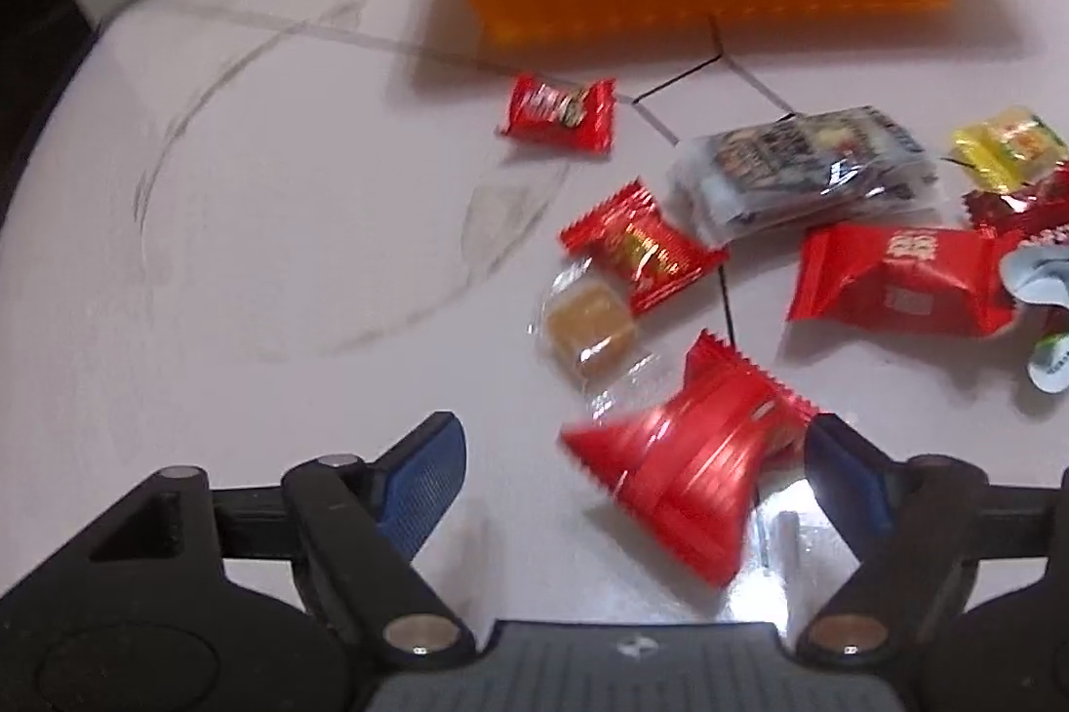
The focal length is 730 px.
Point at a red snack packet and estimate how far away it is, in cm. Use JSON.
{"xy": [684, 460], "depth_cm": 15.8}
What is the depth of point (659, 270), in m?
0.216
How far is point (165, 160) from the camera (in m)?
0.304
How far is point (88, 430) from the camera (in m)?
0.219
